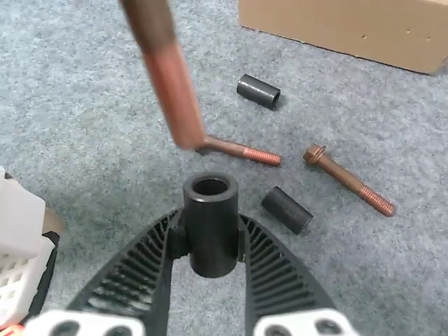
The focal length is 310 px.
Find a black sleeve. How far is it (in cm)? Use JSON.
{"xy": [210, 217], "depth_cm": 10.9}
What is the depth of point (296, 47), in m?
0.302
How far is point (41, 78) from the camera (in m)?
0.300
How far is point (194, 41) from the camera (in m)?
0.311
